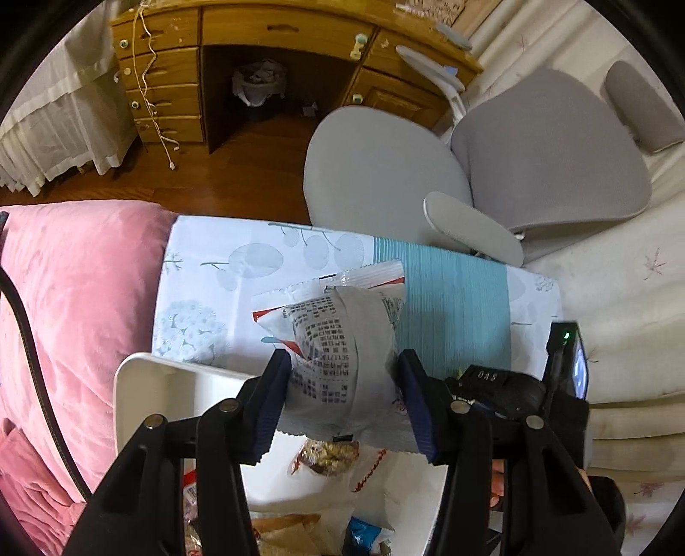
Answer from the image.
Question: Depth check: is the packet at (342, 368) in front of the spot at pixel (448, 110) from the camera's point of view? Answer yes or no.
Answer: yes

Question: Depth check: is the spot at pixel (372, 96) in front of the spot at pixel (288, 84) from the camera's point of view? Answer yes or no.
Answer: yes

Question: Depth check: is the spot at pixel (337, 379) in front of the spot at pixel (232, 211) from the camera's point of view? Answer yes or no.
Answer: yes

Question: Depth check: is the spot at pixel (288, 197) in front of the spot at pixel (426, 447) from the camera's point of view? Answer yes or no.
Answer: no

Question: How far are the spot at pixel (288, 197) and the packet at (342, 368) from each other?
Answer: 1.023 meters

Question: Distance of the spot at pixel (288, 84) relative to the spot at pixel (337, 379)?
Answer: 1.395 meters

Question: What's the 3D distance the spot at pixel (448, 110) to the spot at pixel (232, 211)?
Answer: 0.891 meters

